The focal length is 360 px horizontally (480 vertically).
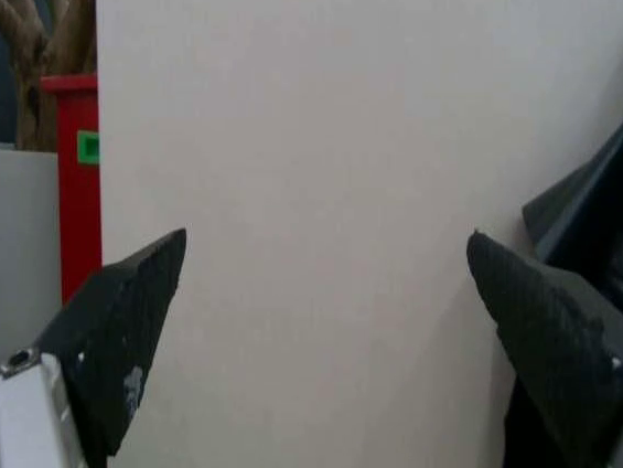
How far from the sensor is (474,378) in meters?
0.42

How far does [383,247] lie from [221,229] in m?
0.19

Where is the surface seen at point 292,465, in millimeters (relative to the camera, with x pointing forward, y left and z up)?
(443, 23, -217)

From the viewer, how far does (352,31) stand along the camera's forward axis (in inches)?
15.41

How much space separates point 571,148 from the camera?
1.278 ft

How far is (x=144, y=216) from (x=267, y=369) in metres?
0.20

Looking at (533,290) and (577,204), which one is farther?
(577,204)

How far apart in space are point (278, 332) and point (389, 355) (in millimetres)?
133

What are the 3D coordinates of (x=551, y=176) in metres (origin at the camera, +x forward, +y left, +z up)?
(0.393, -0.258, 0.046)

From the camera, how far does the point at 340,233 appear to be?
0.41 metres

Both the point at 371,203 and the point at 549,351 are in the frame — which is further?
the point at 371,203

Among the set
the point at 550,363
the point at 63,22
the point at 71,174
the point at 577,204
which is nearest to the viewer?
the point at 550,363

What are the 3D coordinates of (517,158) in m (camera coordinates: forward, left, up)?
(0.394, -0.222, 0.061)

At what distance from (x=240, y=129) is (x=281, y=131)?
1.85 inches

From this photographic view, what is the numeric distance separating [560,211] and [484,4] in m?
0.17

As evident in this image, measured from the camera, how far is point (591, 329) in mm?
73

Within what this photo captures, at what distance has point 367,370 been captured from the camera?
427 millimetres

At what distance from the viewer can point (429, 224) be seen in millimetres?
406

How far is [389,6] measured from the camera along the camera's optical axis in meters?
0.39

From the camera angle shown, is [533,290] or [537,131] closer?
[533,290]

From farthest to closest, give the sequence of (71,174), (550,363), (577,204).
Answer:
1. (71,174)
2. (577,204)
3. (550,363)

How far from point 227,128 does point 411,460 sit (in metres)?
0.37

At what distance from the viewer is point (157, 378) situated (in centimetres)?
44.3
